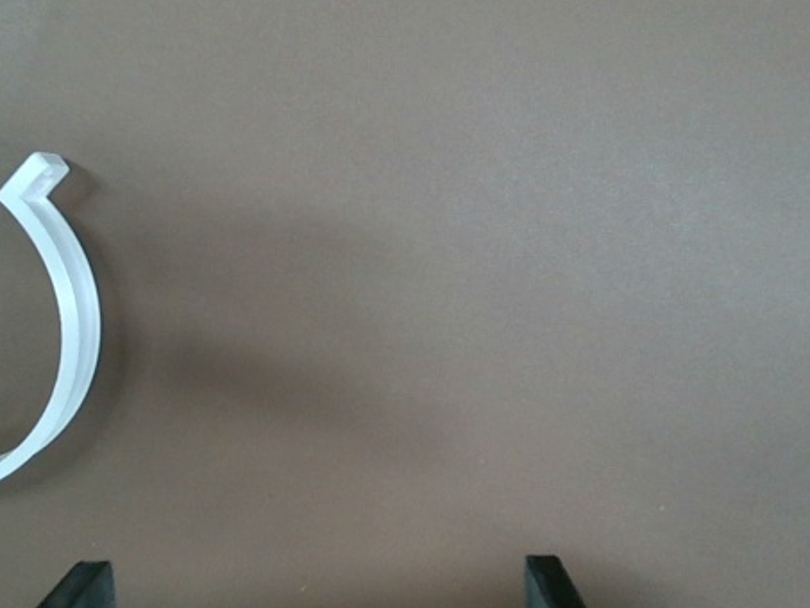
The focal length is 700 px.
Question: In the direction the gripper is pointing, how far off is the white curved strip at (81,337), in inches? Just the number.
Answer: 5.3

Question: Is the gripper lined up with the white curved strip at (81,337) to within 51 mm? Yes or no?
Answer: No.

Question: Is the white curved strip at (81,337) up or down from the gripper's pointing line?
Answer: up

